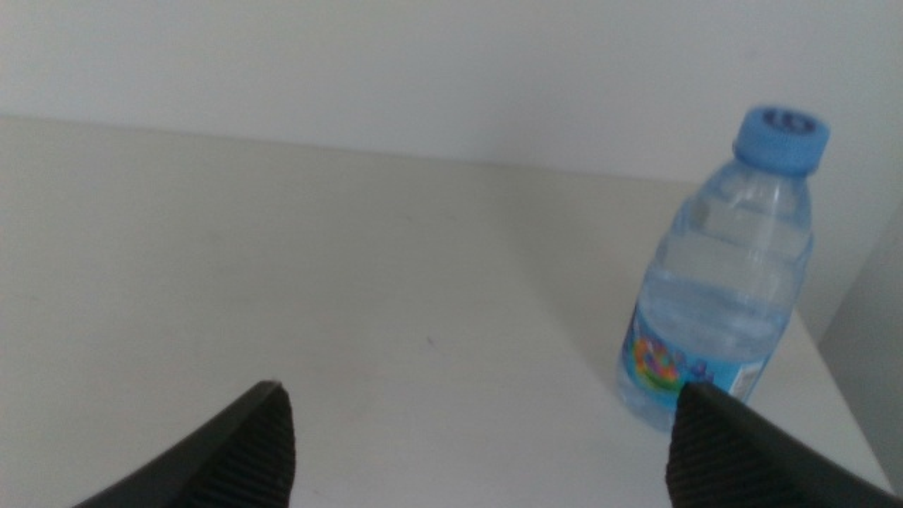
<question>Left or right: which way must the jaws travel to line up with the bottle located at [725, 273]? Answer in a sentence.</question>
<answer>Measured against the claw, the bottle located at [725, 273] lies right.</answer>
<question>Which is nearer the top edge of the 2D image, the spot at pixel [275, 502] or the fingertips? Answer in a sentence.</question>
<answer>The fingertips are closer to the top edge than the spot at pixel [275, 502].</answer>
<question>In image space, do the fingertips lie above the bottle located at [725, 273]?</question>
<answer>No.</answer>
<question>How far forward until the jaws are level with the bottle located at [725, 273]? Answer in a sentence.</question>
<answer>The gripper's remaining advance to be level with the bottle located at [725, 273] is 148 millimetres.</answer>
